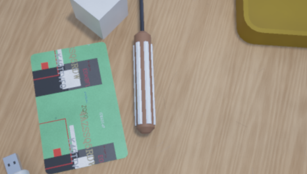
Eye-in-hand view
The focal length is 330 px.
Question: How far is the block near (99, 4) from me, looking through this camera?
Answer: ~22.1 centimeters.

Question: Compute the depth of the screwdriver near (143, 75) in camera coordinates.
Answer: ~22.2 centimeters.

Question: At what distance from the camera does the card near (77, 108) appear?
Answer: ~22.5 centimeters.

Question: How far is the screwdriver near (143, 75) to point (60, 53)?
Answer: ~6.4 centimeters.

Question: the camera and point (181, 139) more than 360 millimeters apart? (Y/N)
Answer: N.

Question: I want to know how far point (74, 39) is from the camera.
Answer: ~24.2 centimeters.

